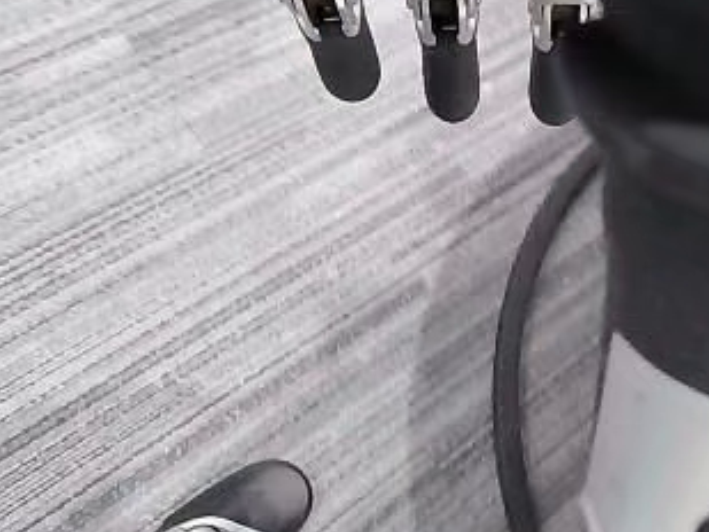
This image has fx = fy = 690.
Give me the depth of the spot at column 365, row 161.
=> Approx. 63.3 centimeters
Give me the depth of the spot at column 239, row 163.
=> Approx. 62.7 centimeters
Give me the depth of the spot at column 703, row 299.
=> Approx. 5.6 centimeters
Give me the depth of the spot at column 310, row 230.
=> Approx. 61.4 centimeters
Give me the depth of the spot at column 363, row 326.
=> Approx. 59.3 centimeters
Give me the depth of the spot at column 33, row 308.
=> Approx. 59.1 centimeters
